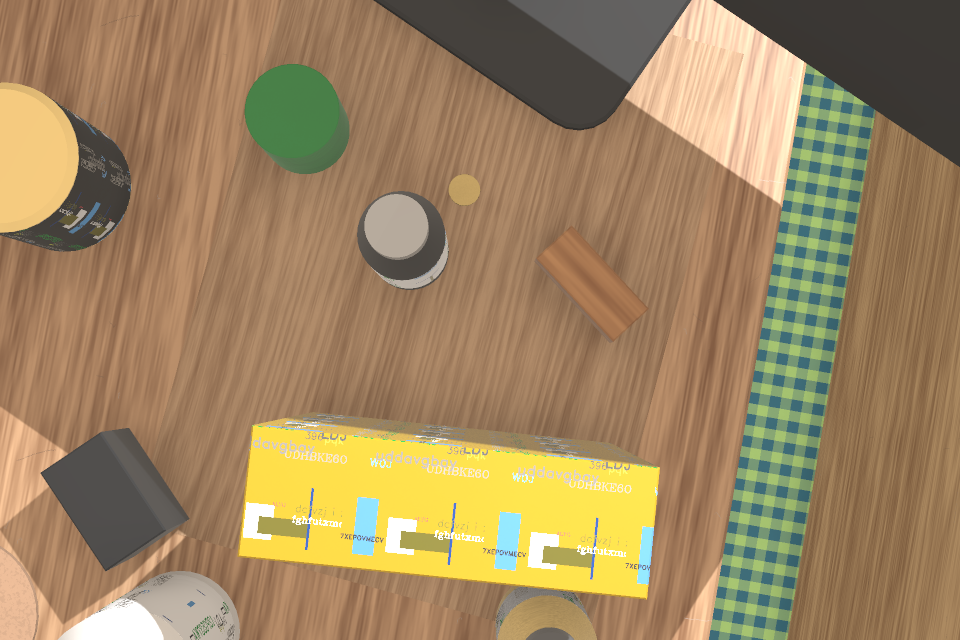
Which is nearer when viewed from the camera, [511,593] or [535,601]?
[535,601]

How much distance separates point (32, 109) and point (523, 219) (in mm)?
270

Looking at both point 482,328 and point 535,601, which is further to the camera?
point 482,328

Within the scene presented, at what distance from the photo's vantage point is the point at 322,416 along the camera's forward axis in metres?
0.72

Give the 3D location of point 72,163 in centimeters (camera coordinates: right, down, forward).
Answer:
(-19.9, -7.6, 66.2)

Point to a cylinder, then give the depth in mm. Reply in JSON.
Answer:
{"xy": [297, 118], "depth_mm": 714}

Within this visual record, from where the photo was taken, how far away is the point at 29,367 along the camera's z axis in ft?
2.51

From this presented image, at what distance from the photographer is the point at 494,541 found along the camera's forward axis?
1.818ft

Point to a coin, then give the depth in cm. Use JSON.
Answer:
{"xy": [464, 190], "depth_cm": 76.8}

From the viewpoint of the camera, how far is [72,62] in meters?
0.77

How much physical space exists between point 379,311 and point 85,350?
16.8 centimetres

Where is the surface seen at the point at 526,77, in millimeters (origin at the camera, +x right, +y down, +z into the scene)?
(26, -136, 763)

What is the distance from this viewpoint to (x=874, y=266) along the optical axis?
154.4 cm

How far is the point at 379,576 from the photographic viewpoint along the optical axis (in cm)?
76.1

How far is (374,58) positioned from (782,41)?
0.23m

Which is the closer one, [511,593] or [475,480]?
[475,480]

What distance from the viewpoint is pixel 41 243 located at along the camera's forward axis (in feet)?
2.36

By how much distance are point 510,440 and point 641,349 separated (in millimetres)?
135

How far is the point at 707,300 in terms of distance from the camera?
76.8 cm
